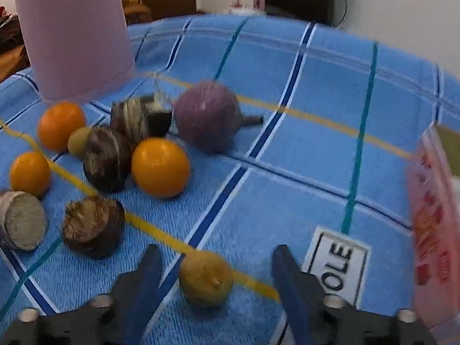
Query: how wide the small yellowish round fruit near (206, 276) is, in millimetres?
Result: 25 millimetres
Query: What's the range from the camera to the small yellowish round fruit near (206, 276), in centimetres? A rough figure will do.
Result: 11 centimetres
